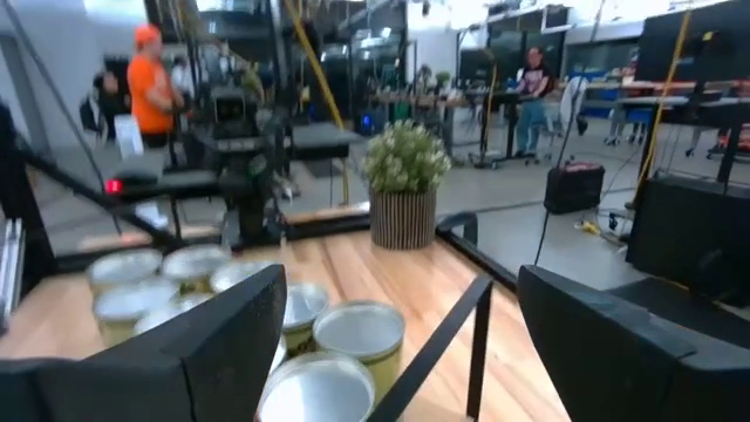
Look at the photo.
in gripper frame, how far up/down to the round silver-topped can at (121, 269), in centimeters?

Down by 12.9 centimeters.

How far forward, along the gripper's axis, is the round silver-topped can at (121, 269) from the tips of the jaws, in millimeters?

Approx. 236 millimeters.

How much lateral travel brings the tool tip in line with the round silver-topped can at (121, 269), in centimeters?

Left by 26.2 centimeters.

